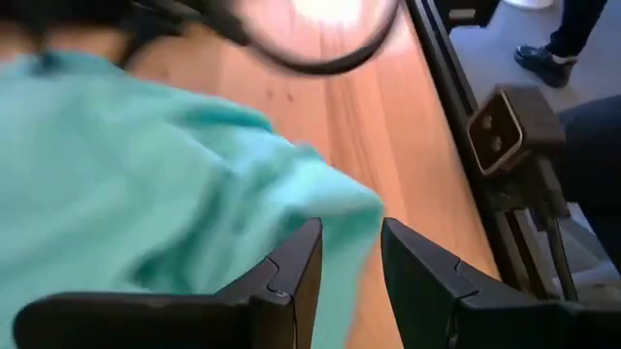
**Question:** In this picture, how far from the camera is point x=135, y=62, in inches? Answer in a sentence.
**Answer:** It's roughly 11.6 in from the lens.

**Question:** In this picture, how far from the camera is point x=537, y=277, in inches? Answer in a sentence.
**Answer:** It's roughly 7.3 in from the lens.

**Question:** In this picture, how far from the camera is point x=276, y=106, in inches? Answer in a sentence.
**Answer:** It's roughly 10.3 in from the lens.

**Question:** In this picture, how far from the camera is point x=381, y=197, in inches? Answer in a sentence.
**Answer:** It's roughly 8.5 in from the lens.

**Question:** In this picture, how far from the camera is point x=480, y=211, in inches? Answer in a sentence.
**Answer:** It's roughly 8.4 in from the lens.

**Question:** In this picture, how far from the camera is point x=310, y=79, in inches? Answer in a sentence.
**Answer:** It's roughly 10.9 in from the lens.

**Question:** What's the distance to point x=507, y=125 from the camera position, in inches? Tell me briefly.
**Answer:** Somewhere near 7.3 in.

**Question:** What's the straight distance from point x=276, y=106 over to point x=381, y=197, in inches? Tell me briefly.
**Answer:** Roughly 4.6 in in a straight line.

